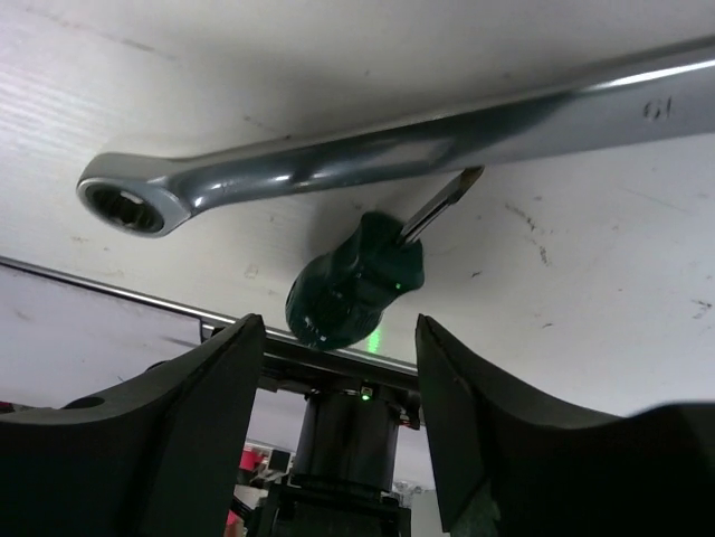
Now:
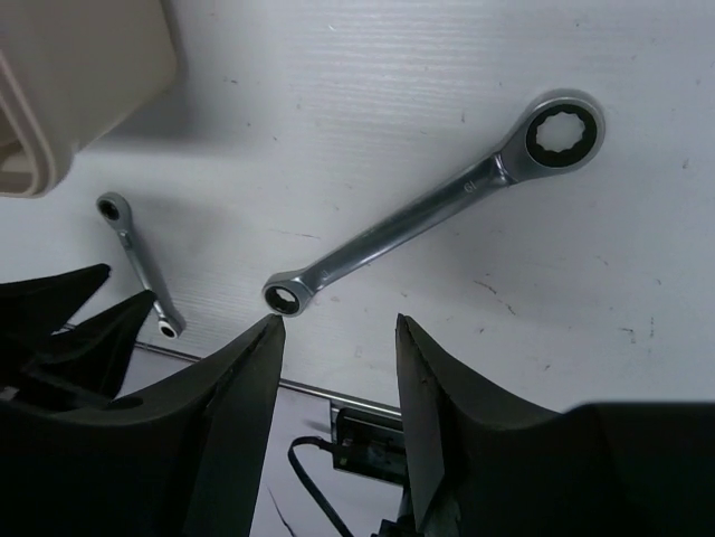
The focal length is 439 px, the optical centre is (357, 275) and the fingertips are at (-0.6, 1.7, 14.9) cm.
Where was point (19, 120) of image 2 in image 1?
out of view
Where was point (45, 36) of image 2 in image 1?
out of view
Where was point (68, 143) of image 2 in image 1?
out of view
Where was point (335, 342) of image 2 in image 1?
[210, 255]
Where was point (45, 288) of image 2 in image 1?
out of view
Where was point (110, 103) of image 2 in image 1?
out of view
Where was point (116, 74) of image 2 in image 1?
out of view
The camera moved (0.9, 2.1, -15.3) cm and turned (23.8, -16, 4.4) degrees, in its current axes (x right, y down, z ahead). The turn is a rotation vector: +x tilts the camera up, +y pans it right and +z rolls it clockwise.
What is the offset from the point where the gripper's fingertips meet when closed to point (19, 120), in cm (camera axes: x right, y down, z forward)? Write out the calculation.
Match in image 1: out of view, so can't triangulate
Depth ≈ 14.3 cm
Right of the camera ≈ -11.2 cm
Down from the camera ≈ -5.1 cm
From the fingertips = (right, down, depth) - fingertips = (-11.2, -5.1, 14.3) - (-0.6, 1.7, 14.9) = (-10.6, -6.8, -0.6) cm
Is that point where the fingertips would close? no
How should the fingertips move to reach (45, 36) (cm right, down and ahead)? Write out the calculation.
Match in image 1: out of view, so can't triangulate
Depth ≈ 14.7 cm
Right of the camera ≈ -10.6 cm
Down from the camera ≈ -8.1 cm
From the fingertips = (right, down, depth) - fingertips = (-10.6, -8.1, 14.7) - (-0.6, 1.7, 14.9) = (-10.0, -9.8, -0.2) cm
Is that point where the fingertips would close? no
